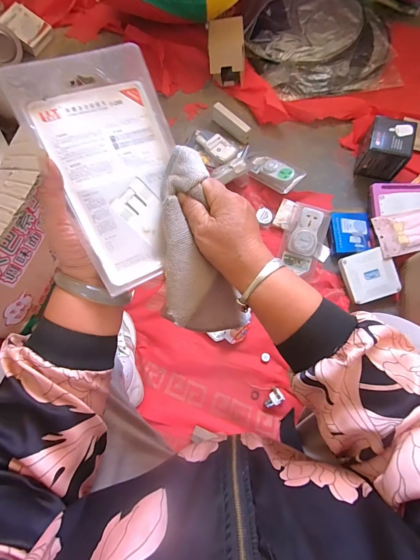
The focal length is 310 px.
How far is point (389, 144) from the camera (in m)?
0.834
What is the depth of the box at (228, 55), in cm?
98.2
